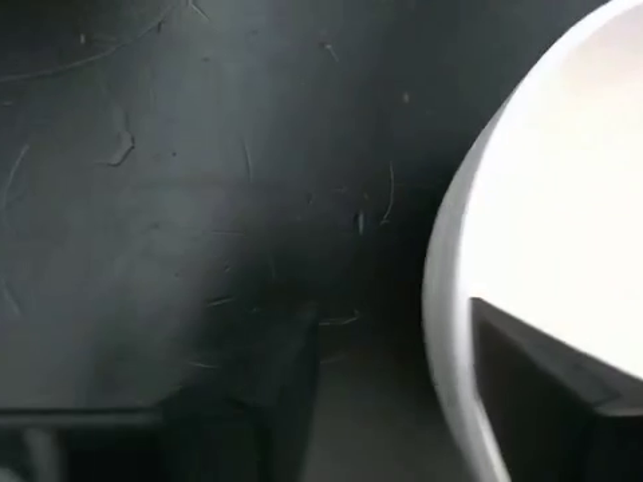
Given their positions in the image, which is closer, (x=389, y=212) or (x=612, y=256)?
(x=612, y=256)

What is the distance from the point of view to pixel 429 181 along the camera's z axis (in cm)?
15.8

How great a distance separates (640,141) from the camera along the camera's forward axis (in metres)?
0.114

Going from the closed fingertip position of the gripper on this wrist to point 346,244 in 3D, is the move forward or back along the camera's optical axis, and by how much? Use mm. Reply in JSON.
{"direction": "forward", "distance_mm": 43}

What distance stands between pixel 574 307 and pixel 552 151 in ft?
0.150

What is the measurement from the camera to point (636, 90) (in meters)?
0.107

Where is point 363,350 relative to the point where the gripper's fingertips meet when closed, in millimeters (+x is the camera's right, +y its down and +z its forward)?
(-4, 18, 42)

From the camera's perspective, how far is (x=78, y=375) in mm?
135

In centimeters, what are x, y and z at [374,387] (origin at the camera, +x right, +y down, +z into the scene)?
(1.9, 5.2, 15.1)

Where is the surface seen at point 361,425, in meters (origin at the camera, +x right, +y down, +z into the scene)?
(0.014, 0.064, 0.150)

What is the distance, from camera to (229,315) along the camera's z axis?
0.470ft

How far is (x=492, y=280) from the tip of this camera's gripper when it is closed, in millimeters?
29

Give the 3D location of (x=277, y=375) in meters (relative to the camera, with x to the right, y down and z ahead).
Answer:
(-0.007, 0.021, 0.068)

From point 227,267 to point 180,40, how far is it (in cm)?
7.5

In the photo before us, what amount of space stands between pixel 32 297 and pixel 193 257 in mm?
46

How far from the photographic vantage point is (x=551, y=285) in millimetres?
119

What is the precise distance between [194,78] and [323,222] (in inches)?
2.48

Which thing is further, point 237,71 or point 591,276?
point 237,71

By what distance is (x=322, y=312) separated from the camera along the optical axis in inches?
5.84

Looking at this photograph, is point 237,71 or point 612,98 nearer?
point 612,98

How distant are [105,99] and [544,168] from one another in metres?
0.132

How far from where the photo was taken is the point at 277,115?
0.149m

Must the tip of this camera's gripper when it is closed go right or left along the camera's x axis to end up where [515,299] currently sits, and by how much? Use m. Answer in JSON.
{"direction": "right", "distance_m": 0.034}

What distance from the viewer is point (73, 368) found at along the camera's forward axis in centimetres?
13.5
